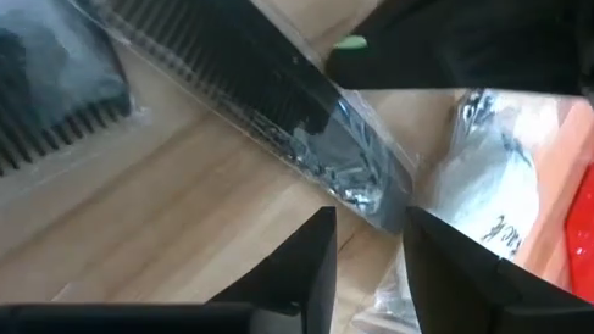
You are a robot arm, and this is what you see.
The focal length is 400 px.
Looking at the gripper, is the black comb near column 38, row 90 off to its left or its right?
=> left
